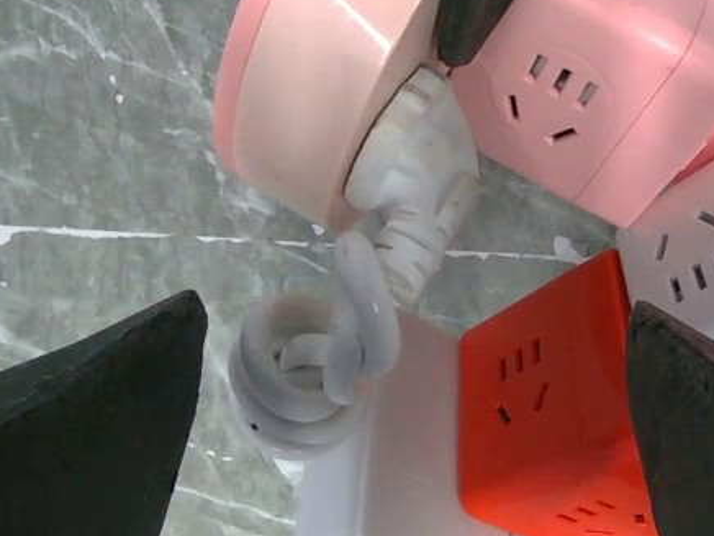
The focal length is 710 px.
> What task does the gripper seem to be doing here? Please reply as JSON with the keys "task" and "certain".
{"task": "handling or sorting power sockets and a corded plug on a marbled surface", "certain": false}
> Compare the depth of the spot seen at (x=316, y=28) and the red cube seen at (x=554, y=405); which is closer to the camera? Use a full sentence.
Looking at the spot seen at (x=316, y=28) and the red cube seen at (x=554, y=405), the camera sits closer to the spot seen at (x=316, y=28).
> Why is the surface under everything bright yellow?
It isn't yellow; it's grey-green with white veins.
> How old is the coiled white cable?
I can't tell the cable's age from a photo.
